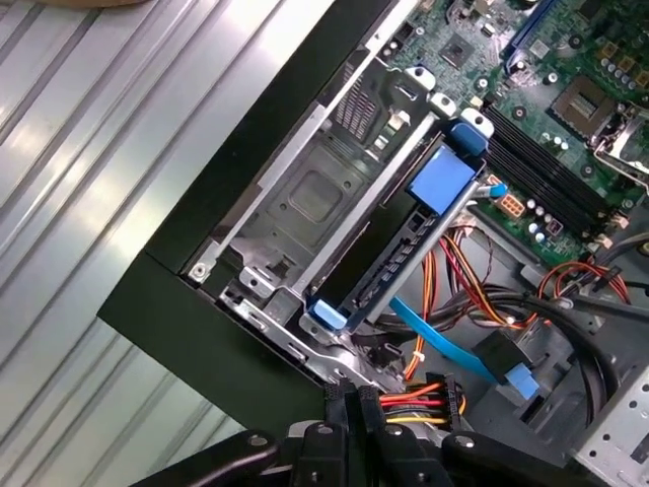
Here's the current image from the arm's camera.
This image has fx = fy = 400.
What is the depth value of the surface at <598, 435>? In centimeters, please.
19 cm.
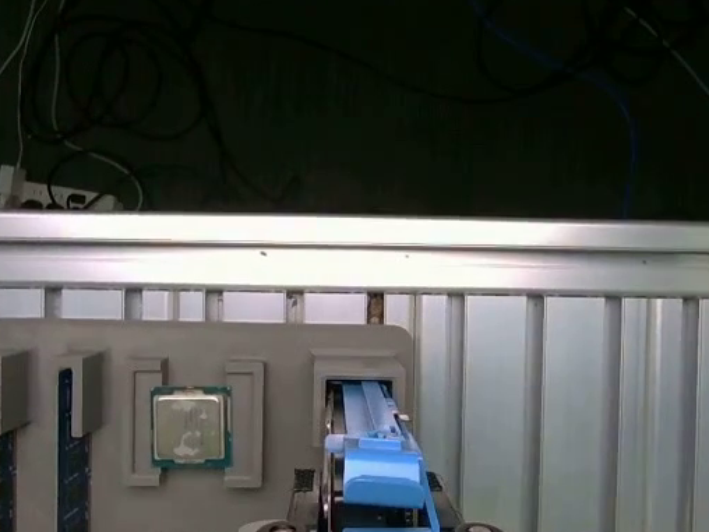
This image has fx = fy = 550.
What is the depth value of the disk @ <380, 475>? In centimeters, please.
12 cm.
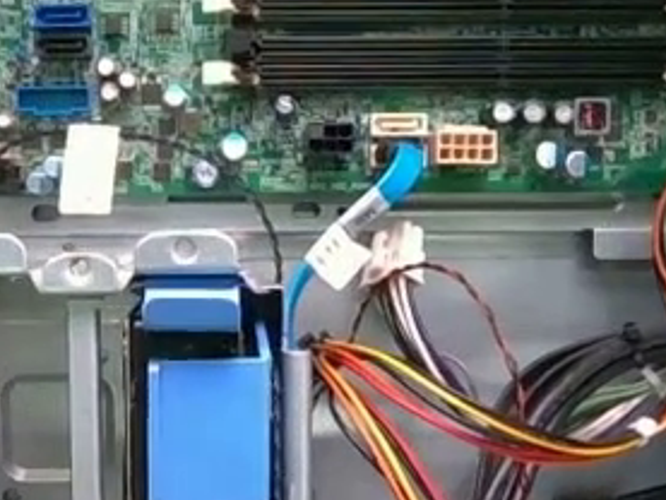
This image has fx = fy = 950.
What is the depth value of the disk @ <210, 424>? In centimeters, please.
16 cm.
